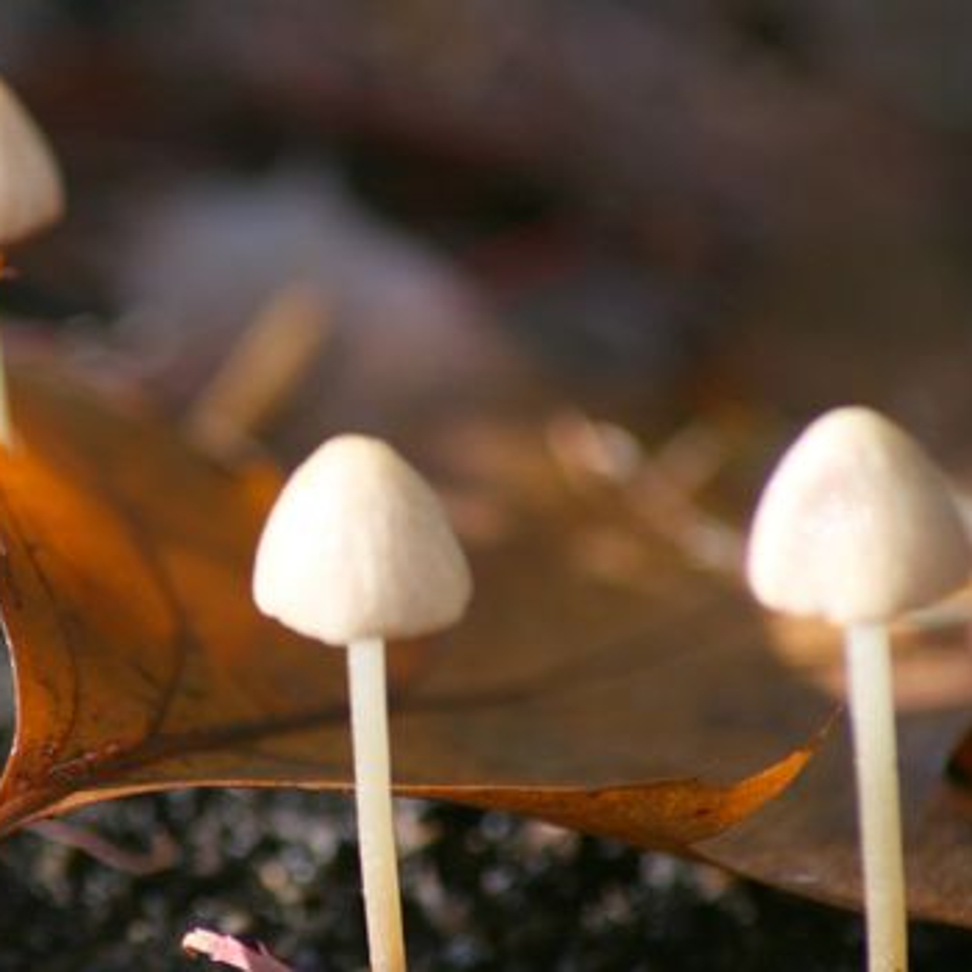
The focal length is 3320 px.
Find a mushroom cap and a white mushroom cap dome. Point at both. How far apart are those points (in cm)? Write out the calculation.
Mushroom cap: at (359, 548), depth ≈ 16.4 cm
White mushroom cap dome: at (856, 526), depth ≈ 16.2 cm
Difference in the image plane ≈ 2.4 cm
Depth difference = 16.4 - 16.2 = 0.2 cm
Distance = sqrt(difference in the image plane^2 + depth difference^2) = sqrt(2.4^2 + 0.2^2) = 2.4 cm
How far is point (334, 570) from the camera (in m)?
0.164
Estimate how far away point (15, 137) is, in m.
0.192
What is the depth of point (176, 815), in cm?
20.6
